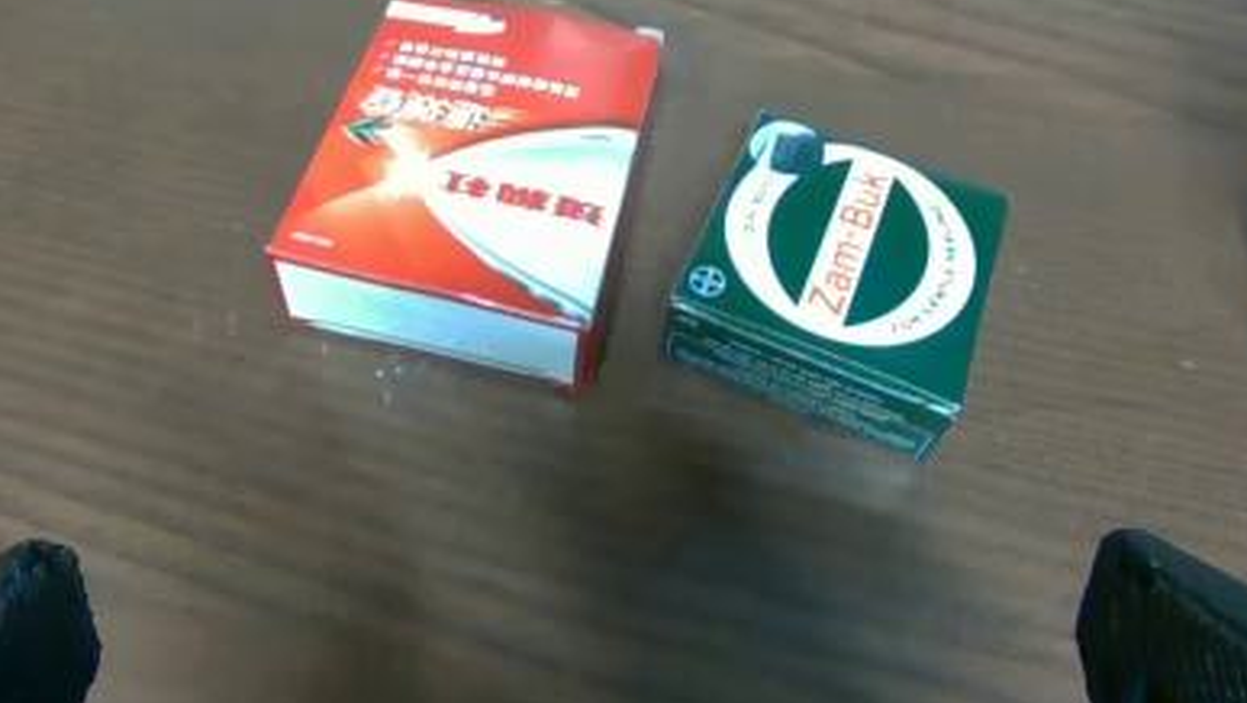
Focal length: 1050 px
the red box located at (x=443, y=240) measured width: 69 millimetres
the dark green ointment box located at (x=836, y=272) measured width: 61 millimetres
the dark green ointment box located at (x=836, y=272) / the red box located at (x=443, y=240) distance: 85 millimetres
